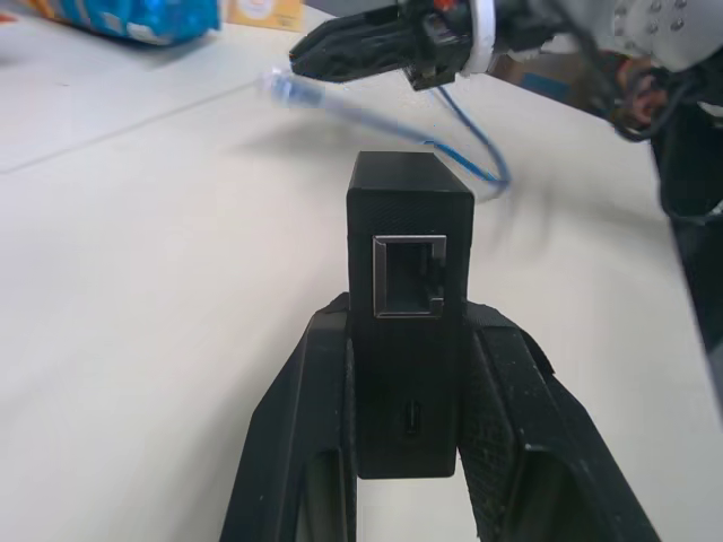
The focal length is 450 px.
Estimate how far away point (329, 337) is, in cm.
7.8
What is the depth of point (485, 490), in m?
0.069
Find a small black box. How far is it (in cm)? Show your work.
Position in the image: (409, 225)
Opposite edges: (349, 315), (462, 315)
Apparent span = 462 - 349 = 113 px
Real span ≈ 1.9 cm
Distance from the camera = focal length * real span / apparent span = 450 * 1.9 / 113 = 7.6 cm
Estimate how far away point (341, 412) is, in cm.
6.2
